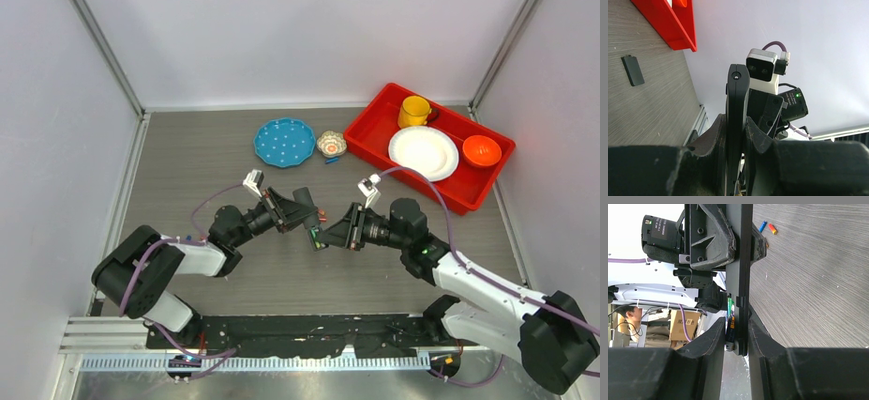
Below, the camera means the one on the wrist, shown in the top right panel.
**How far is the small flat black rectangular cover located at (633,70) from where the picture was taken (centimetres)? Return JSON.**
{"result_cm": 31.0}

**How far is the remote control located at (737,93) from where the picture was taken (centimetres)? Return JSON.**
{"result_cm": 9.3}

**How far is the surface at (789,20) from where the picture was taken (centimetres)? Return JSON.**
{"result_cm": 66.3}

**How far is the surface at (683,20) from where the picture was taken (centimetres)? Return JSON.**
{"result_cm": 56.3}

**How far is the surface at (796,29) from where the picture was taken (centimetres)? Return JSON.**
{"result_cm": 67.5}

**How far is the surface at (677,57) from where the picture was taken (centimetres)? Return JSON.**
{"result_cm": 56.7}

